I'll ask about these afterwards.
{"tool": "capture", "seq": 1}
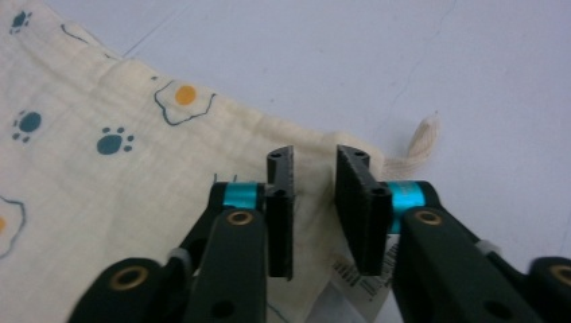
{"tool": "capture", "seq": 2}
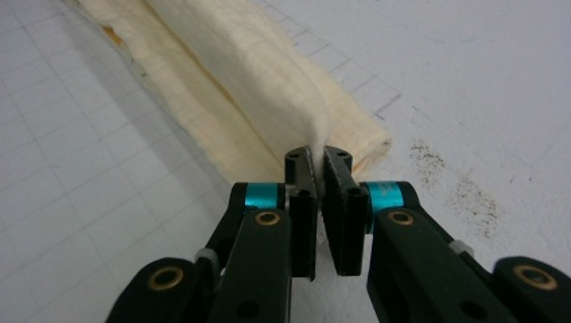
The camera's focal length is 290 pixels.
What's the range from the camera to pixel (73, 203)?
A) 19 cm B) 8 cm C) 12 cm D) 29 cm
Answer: C)
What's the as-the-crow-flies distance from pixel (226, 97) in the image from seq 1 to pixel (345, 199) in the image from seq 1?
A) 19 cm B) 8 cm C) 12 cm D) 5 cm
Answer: B)
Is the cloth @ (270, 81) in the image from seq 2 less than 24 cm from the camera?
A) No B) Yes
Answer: B)
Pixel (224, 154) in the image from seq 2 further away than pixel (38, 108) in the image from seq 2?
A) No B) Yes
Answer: A)
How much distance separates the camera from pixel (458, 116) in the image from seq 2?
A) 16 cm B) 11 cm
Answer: A)
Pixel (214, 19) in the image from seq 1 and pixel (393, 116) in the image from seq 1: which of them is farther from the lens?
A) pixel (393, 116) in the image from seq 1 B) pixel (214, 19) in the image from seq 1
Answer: B)
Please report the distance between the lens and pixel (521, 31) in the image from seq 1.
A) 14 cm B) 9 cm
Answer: A)
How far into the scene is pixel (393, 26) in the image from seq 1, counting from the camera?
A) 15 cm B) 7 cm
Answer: A)
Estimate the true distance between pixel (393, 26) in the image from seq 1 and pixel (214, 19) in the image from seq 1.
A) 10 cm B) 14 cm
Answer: A)
